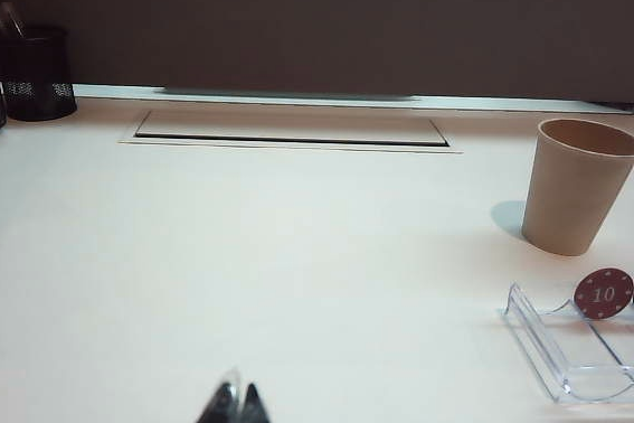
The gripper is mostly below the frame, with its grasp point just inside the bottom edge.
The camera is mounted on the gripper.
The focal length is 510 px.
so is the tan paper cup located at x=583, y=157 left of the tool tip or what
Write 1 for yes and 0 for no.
0

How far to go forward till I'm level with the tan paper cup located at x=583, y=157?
27 centimeters

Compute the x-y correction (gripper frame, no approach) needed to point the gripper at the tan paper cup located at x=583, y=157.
right by 22 centimeters, then down by 7 centimeters

